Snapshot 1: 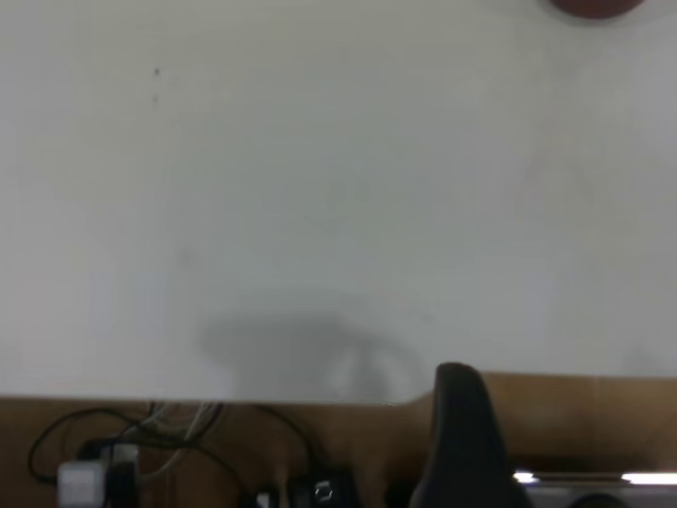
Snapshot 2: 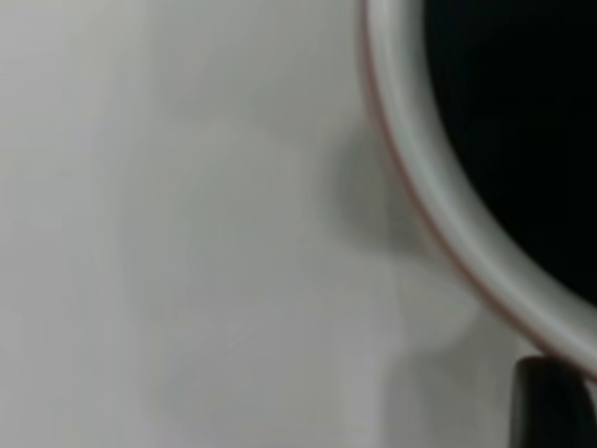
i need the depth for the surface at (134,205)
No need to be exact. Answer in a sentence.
It's roughly 0.20 metres from the lens.
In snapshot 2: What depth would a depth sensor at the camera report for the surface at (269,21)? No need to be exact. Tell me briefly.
0.19 metres.
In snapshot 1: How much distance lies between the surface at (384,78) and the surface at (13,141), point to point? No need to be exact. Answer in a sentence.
I'd say 0.27 metres.
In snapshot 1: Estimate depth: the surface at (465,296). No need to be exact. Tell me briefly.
Approximately 0.46 metres.
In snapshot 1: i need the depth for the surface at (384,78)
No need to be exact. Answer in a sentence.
It's about 0.48 metres away.
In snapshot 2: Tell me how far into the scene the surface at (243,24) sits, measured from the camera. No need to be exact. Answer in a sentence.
It's about 0.19 metres away.
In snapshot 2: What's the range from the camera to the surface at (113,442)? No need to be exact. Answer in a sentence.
That's 0.20 metres.
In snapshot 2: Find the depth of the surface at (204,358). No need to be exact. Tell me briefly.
0.20 metres or so.
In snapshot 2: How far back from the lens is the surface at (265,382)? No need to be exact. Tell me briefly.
Roughly 0.20 metres from the viewpoint.
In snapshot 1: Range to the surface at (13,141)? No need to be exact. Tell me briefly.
0.48 metres.
